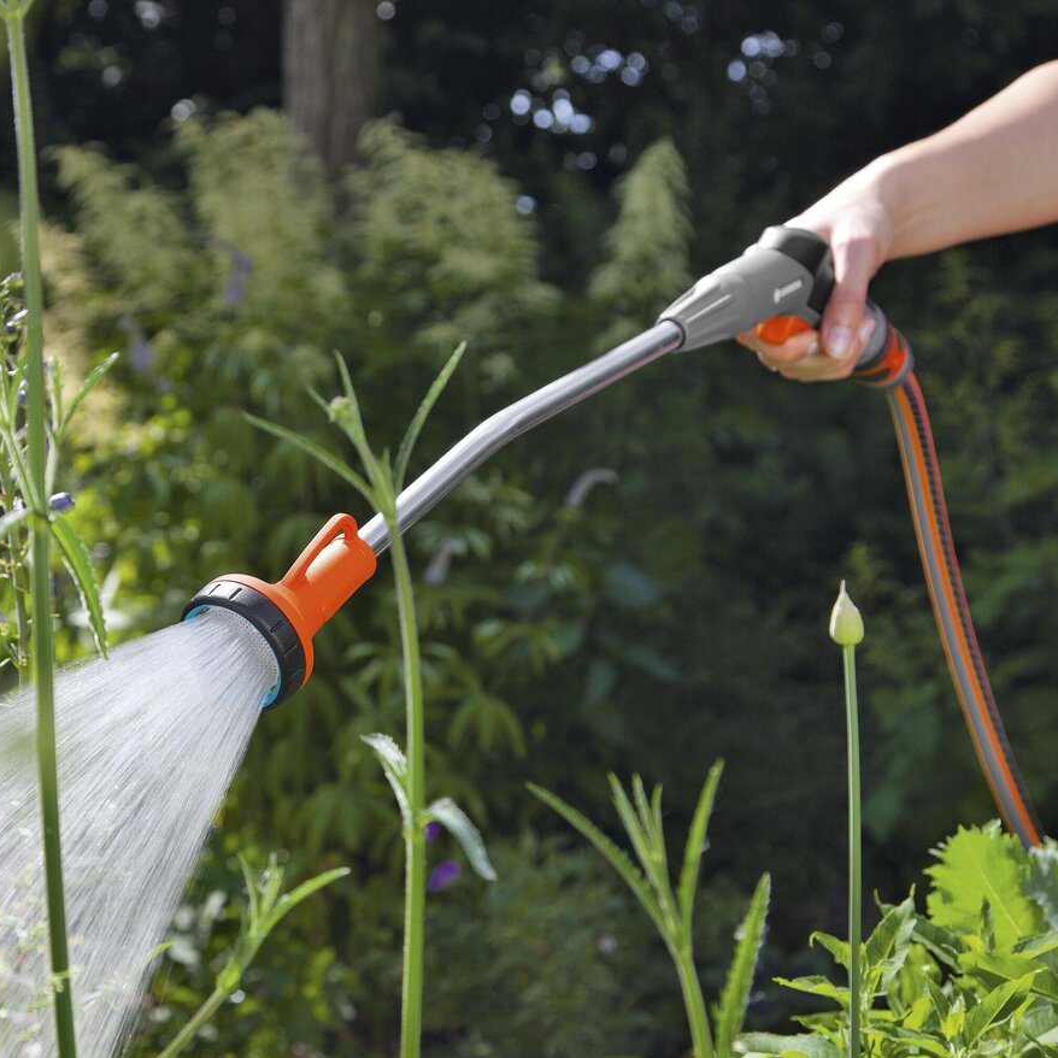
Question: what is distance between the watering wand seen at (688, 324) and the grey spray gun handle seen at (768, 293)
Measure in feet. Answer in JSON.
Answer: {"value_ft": 0.3}

